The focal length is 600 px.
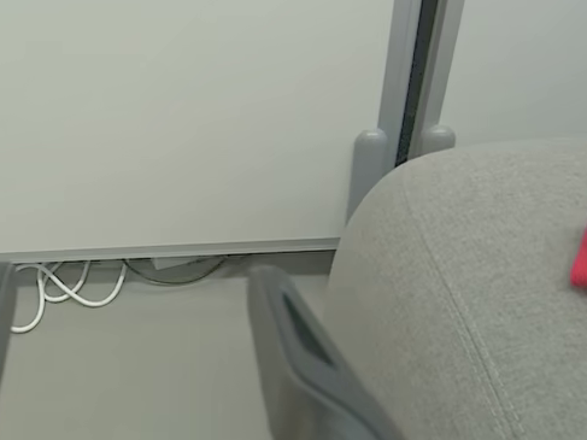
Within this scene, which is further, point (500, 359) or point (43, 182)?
point (43, 182)

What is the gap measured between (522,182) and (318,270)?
507 millimetres

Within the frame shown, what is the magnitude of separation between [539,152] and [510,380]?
0.23 m

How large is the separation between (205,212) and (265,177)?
0.09 metres

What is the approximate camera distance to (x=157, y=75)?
0.69 meters

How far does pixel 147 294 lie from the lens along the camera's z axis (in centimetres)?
85.6

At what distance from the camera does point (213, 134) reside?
748 millimetres

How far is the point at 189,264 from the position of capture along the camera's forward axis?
91.5cm

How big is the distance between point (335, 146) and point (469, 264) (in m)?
0.42

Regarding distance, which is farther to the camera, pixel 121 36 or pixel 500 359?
pixel 121 36

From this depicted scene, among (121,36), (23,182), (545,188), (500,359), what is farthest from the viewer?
(23,182)

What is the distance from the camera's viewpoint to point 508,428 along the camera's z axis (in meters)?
0.29

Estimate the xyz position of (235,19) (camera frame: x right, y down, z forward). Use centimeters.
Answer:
(-6.6, -22.4, 67.8)

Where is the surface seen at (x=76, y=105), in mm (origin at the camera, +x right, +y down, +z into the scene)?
(-263, -143, 696)

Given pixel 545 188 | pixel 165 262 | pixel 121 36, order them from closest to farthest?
pixel 545 188 < pixel 121 36 < pixel 165 262

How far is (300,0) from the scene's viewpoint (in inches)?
26.79

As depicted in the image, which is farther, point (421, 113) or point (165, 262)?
point (165, 262)

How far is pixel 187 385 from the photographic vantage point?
71.7 centimetres

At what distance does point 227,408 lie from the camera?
2.278ft

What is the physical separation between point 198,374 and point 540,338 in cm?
49.3

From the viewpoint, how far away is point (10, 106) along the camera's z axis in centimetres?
68.0

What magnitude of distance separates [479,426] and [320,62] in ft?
1.67

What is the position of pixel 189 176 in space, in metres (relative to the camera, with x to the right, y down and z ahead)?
(-0.135, -0.058, 0.774)
